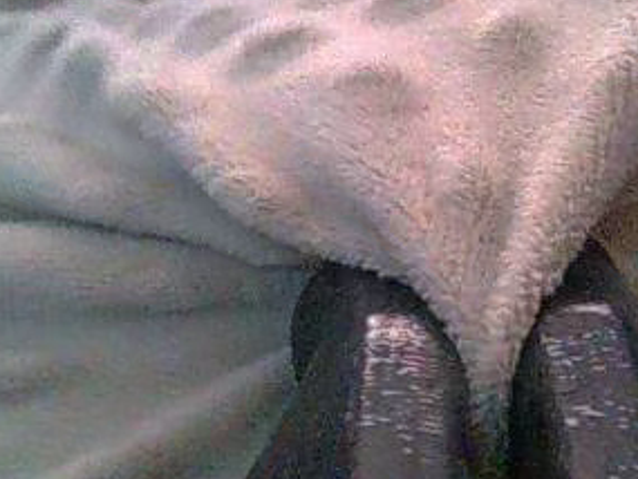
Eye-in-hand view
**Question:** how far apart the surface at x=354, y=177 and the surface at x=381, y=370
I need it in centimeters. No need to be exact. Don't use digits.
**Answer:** Two centimetres

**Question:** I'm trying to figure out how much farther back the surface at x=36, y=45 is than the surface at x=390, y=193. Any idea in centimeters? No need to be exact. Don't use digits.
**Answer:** Five centimetres

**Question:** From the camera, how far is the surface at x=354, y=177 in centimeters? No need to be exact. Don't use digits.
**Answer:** Eight centimetres

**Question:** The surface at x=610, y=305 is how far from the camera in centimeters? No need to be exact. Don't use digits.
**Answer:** Seven centimetres

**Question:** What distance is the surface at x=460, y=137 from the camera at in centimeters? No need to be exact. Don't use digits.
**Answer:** Nine centimetres

